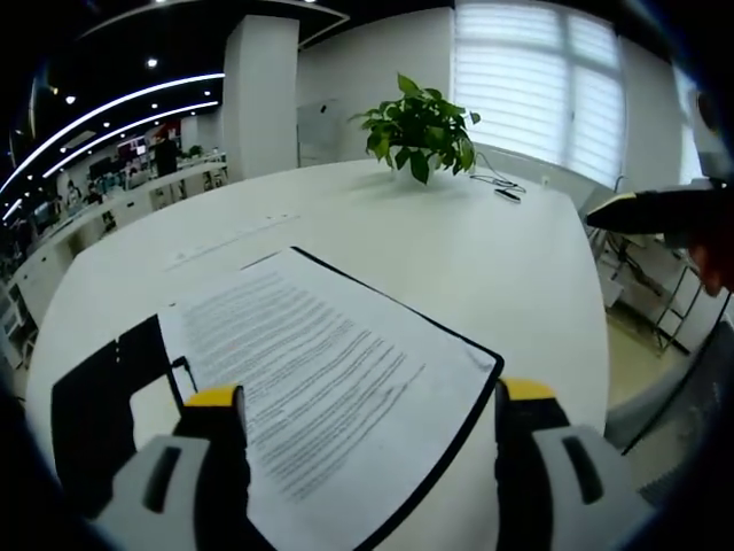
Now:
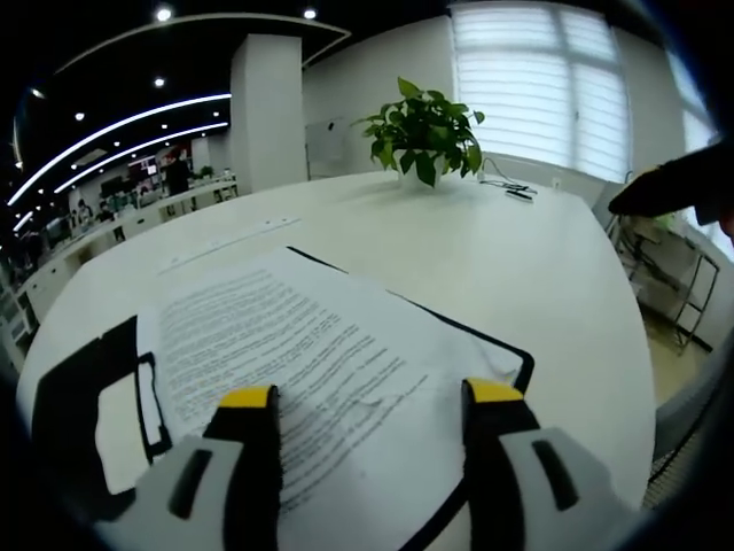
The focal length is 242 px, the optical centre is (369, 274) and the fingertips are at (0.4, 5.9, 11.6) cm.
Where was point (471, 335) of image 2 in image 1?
[459, 340]
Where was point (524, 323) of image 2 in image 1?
[503, 326]
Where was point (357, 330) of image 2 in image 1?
[370, 333]
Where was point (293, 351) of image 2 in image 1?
[315, 349]
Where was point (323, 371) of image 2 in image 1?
[346, 367]
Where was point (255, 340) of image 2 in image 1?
[279, 339]
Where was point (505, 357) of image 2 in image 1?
[485, 357]
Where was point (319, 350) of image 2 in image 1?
[339, 350]
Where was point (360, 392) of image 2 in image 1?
[376, 383]
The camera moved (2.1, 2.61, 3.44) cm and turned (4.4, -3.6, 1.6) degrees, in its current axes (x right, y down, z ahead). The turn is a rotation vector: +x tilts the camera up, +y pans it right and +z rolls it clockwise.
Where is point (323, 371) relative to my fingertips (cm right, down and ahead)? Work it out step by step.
In image 1: (346, 367)
Lens distortion: small
With the camera's turn undone = (346, 367) rotated by (-4.4, 3.6, -1.6) degrees = (364, 389)
Parallax in x = 364 − 323 = 41 px
Pixels from centre = 364 − 369 = -5 px
Depth = (focal length × move right − pixels from centre × move ahead) / parallax = (242 × 2.1 − (-5) × 3.44) / 41 = (508.2 − (-17.2)) / 41 = 525.4 / 41 = 12.8 cm
Right of the camera ≈ -2.6 cm
Down from the camera ≈ 5.5 cm
From the fingertips = (right, down, depth) − fingertips = (-2.6, 5.5, 12.8) − (0.4, 5.9, 11.6) = (-3.0, -0.4, 1.2) cm
Between the fingers? maybe
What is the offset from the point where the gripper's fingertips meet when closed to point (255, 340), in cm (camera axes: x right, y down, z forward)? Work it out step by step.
In image 1: (279, 339)
Lens distortion: too large to triangulate
Estimated depth ≈ 15.1 cm
Right of the camera ≈ -8.0 cm
Down from the camera ≈ 4.6 cm
From the fingertips = (right, down, depth) − fingertips = (-8.0, 4.6, 15.1) − (0.4, 5.9, 11.6) = (-8.4, -1.3, 3.5) cm
Between the fingers? no
